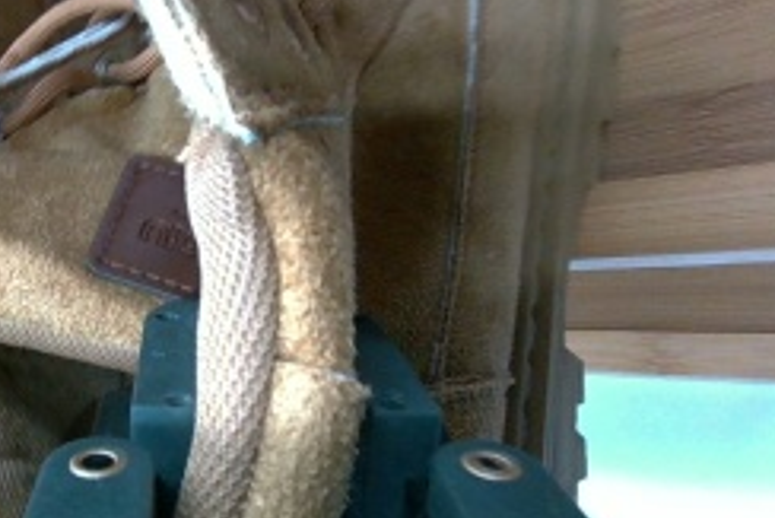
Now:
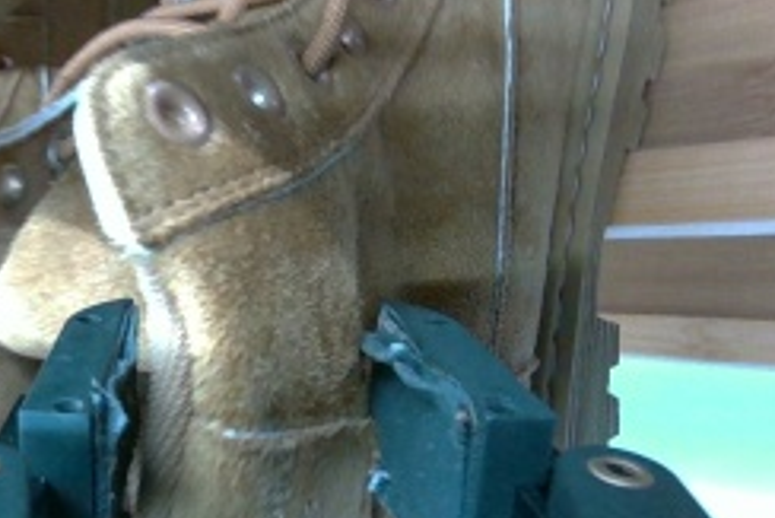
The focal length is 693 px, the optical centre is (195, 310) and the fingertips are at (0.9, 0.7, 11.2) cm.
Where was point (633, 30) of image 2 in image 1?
[592, 64]
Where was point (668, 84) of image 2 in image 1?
[621, 115]
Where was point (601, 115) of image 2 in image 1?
[568, 137]
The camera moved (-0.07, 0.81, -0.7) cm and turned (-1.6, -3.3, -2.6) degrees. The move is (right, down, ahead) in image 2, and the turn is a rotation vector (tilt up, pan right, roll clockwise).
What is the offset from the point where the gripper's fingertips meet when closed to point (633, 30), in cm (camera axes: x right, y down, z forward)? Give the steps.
Match in image 1: (592, 64)
Lens distortion: small, but there's too little parallax to triangulate reliably
Depth ≈ 15.8 cm
Right of the camera ≈ 10.1 cm
Down from the camera ≈ -6.5 cm
From the fingertips = (right, down, depth) - fingertips = (10.1, -6.5, 15.8) - (0.9, 0.7, 11.2) = (9.2, -7.2, 4.6) cm
Between the fingers? no
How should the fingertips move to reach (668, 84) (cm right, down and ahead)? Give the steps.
Match in image 1: (621, 115)
Lens distortion: small, but there's too little parallax to triangulate reliably
Depth ≈ 16.8 cm
Right of the camera ≈ 11.6 cm
Down from the camera ≈ -5.6 cm
From the fingertips = (right, down, depth) - fingertips = (11.6, -5.6, 16.8) - (0.9, 0.7, 11.2) = (10.7, -6.3, 5.6) cm
Between the fingers? no
